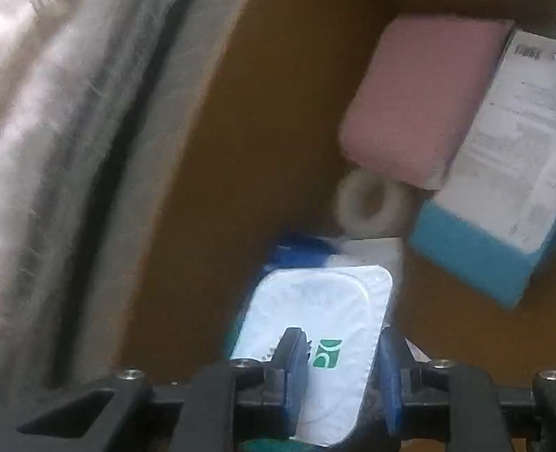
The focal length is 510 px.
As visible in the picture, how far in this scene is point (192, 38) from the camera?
0.75 metres

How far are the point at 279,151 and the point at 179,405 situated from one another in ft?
0.76

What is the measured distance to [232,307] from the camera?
12.34 inches

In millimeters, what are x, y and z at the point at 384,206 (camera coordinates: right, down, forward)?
(62, -11, 295)

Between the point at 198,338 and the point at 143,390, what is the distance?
221mm

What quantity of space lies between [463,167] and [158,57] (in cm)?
53.2

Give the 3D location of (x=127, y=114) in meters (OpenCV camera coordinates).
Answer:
(-0.198, -0.143, 0.646)

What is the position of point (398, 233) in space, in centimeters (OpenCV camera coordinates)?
(6.8, 0.4, 28.8)

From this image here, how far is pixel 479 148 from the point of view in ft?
0.81

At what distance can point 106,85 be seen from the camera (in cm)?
58.7

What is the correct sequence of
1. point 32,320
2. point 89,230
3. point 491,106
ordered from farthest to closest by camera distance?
point 89,230 > point 32,320 > point 491,106

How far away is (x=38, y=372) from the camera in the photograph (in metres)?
0.66

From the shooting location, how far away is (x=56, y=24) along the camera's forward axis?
55.6cm

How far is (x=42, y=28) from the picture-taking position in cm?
55.8

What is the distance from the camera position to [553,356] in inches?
8.25

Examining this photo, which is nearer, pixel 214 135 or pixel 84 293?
pixel 214 135

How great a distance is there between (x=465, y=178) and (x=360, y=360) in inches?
5.81

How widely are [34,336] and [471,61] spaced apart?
60.9 centimetres

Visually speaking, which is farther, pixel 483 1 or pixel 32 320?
pixel 32 320

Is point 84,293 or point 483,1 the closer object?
point 483,1

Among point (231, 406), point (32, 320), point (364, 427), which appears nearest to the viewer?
point (231, 406)

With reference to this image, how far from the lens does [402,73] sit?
0.29 meters

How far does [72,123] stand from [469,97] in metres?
0.47
